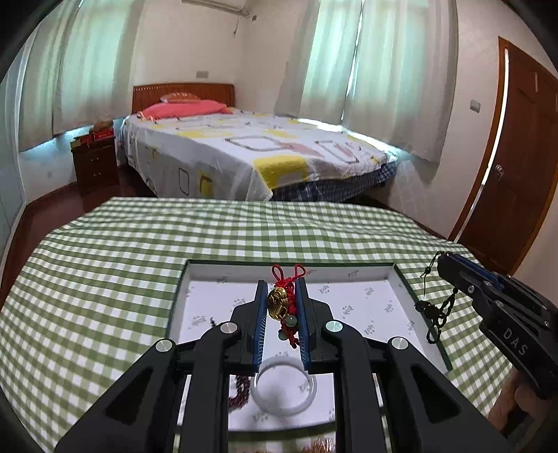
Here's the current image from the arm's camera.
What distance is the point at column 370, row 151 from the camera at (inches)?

51.1 in

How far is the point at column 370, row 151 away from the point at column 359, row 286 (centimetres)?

126.8 cm

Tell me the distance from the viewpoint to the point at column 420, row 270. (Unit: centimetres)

37.5 cm

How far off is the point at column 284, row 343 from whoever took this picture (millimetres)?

226 mm

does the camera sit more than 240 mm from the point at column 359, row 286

yes

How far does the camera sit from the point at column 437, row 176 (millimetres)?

1313 mm

